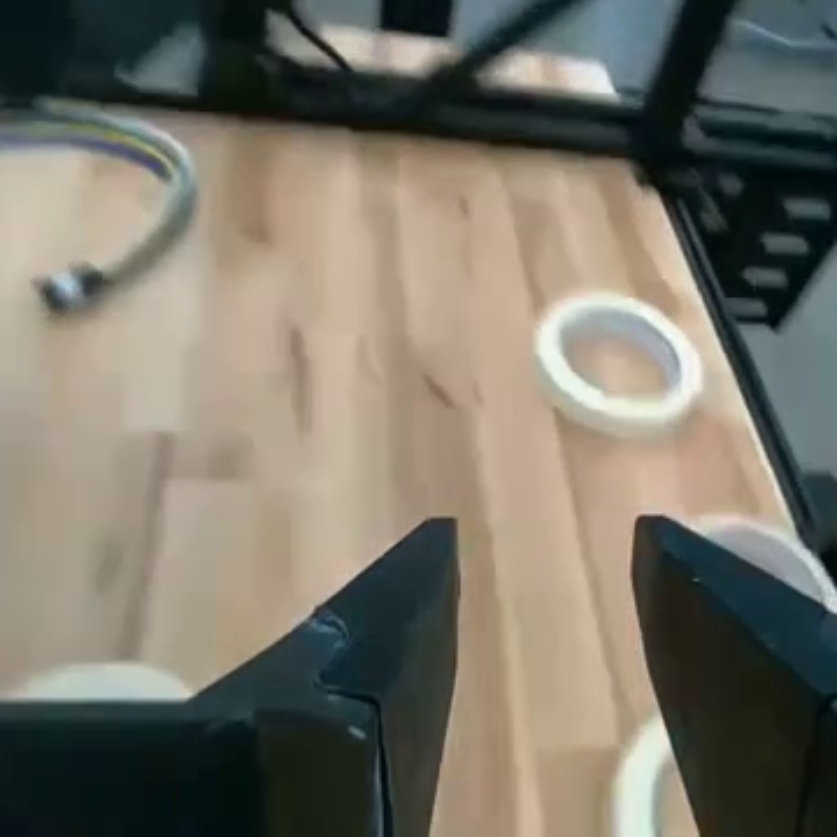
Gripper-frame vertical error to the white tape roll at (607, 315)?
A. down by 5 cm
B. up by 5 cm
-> A
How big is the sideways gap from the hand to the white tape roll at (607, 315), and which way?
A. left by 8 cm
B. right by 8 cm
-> B
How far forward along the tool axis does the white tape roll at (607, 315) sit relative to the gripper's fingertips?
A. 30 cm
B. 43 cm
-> B
